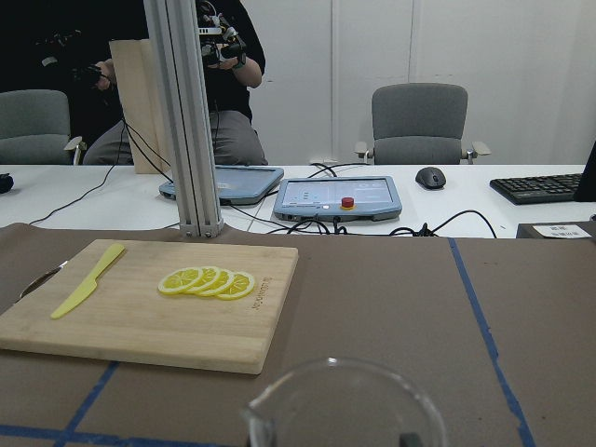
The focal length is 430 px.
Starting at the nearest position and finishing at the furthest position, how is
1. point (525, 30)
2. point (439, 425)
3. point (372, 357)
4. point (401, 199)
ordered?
point (439, 425), point (372, 357), point (401, 199), point (525, 30)

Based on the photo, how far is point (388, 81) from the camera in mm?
2419

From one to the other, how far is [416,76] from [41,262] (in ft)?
7.228

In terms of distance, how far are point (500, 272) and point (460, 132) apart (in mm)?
1629

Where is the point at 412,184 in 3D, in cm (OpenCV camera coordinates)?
(31.0, -10.2, 118.4)

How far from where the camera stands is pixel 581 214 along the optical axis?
3.184ft

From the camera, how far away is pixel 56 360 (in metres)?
0.464

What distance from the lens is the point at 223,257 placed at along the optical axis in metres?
0.619

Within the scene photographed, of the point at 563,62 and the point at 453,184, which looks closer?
the point at 453,184

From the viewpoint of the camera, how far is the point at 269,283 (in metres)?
0.554

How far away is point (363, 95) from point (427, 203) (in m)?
1.556

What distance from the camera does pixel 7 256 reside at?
0.686 m

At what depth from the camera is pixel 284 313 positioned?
525mm

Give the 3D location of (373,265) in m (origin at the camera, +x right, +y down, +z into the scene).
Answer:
(0.107, 0.063, 0.615)

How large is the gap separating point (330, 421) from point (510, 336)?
256mm

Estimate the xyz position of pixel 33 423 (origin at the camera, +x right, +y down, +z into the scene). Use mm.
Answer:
(-243, 184, 391)

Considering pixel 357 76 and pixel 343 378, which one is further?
pixel 357 76

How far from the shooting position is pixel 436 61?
2350 mm

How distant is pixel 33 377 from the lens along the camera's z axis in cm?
44.3

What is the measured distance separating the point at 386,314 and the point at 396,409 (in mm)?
170

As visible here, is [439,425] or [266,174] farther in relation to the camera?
[266,174]

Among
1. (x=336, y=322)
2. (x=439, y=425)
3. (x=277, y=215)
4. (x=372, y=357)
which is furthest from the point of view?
(x=277, y=215)

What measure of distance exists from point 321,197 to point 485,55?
1.790 metres
